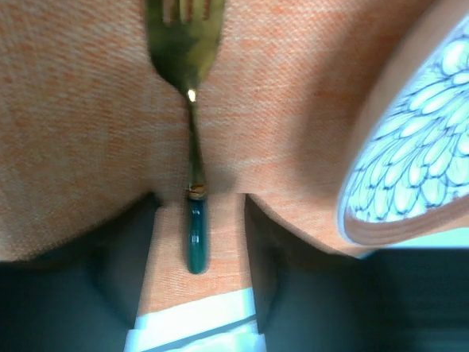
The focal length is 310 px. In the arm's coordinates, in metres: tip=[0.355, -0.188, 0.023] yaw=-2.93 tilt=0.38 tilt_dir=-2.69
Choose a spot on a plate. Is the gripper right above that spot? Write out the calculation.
Plate: at (413, 161)
Where the gripper would land: (197, 199)
Gap right in the image ≈ 0.137 m
Gap up in the image ≈ -0.017 m (measured parallel to the ground, though from here the point appears above the landing spot)
Image right, in the arm's axes = (cos(yaw), sin(yaw)) = (cos(-2.93), sin(-2.93)) = (-0.978, -0.210)
Image up, in the arm's axes = (-sin(yaw), cos(yaw)) = (0.210, -0.978)
Move = gap right · image right + gap up · image up = 0.137 · (-0.978, -0.210) + (-0.017) · (0.210, -0.978) = (-0.138, -0.012) m
Target = tip + move = (0.355, -0.188) + (-0.138, -0.012) = (0.217, -0.200) m
Length of the move = √((-0.138)² + (-0.012)²) = 0.139 m
Lined up (within 0.02 m)? 0.139 ≥ 0.02, so no
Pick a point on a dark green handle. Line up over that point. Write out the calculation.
Dark green handle: at (197, 237)
Where the gripper would land: (197, 199)
Gap right in the image ≈ -0.003 m
Gap up in the image ≈ -0.024 m
Image right, in the arm's axes = (cos(yaw), sin(yaw)) = (cos(-2.93), sin(-2.93)) = (-0.978, -0.210)
Image up, in the arm's axes = (-sin(yaw), cos(yaw)) = (0.210, -0.978)
Move = gap right · image right + gap up · image up = -0.003 · (-0.978, -0.210) + (-0.024) · (0.210, -0.978) = (-0.002, 0.024) m
Target = tip + move = (0.355, -0.188) + (-0.002, 0.024) = (0.353, -0.164) m
Length of the move = √((-0.002)² + 0.024²) = 0.024 m
Already lined up (within 0.02 m)? 0.024 ≥ 0.02, so no
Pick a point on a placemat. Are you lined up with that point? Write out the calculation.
Placemat: at (80, 90)
Where the gripper would land: (197, 199)
Gap right in the image ≈ -0.035 m
Gap up in the image ≈ 0.068 m
Image right, in the arm's axes = (cos(yaw), sin(yaw)) = (cos(-2.93), sin(-2.93)) = (-0.978, -0.210)
Image up, in the arm's axes = (-sin(yaw), cos(yaw)) = (0.210, -0.978)
Move = gap right · image right + gap up · image up = -0.035 · (-0.978, -0.210) + 0.068 · (0.210, -0.978) = (0.049, -0.059) m
Target = tip + move = (0.355, -0.188) + (0.049, -0.059) = (0.404, -0.247) m
Length of the move = √(0.049² + (-0.059)²) = 0.077 m
Lined up (within 0.02 m)? 0.077 ≥ 0.02, so no
